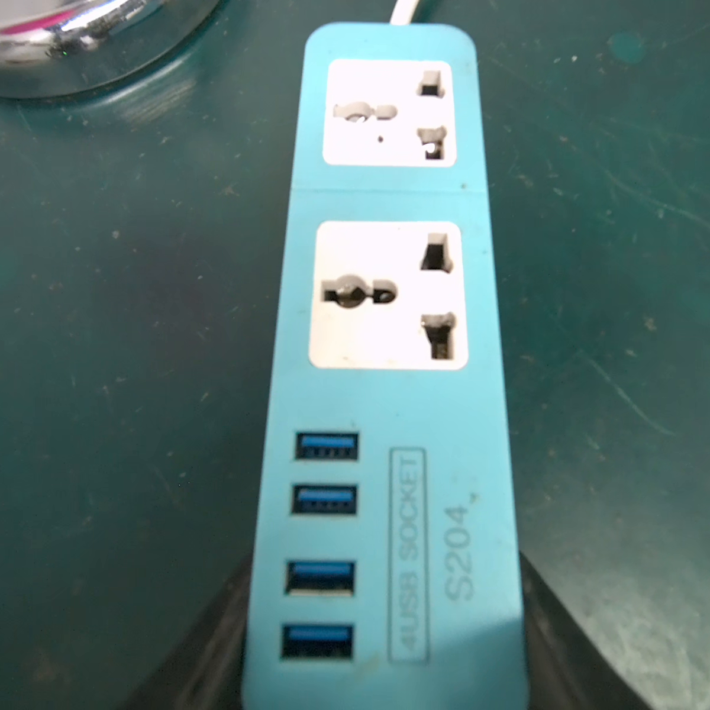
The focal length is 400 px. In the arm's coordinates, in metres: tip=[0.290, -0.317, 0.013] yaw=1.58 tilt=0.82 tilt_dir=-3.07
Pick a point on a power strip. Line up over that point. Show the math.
Power strip: pixel (390, 399)
Spot straight below the gripper: (388, 571)
Error right in the image ≈ 0.001 m
Error up in the image ≈ 0.033 m
Image right, in the arm's axes = (cos(yaw), sin(yaw)) = (cos(1.58), sin(1.58)) = (-0.009, 1.000)
Image up, in the arm's axes = (-sin(yaw), cos(yaw)) = (-1.000, -0.009)
Move = error right × image right + error up × image up = 0.001 × (-0.009, 1.000) + 0.033 × (-1.000, -0.009) = (-0.033, 0.001) m
Goal = tip + move = (0.290, -0.317) + (-0.033, 0.001) = (0.257, -0.316) m
Distance to move = √((-0.033)² + 0.001²) = 0.033 m
Lined up before moving (within 0.02 m)? 0.033 ≥ 0.02, so no
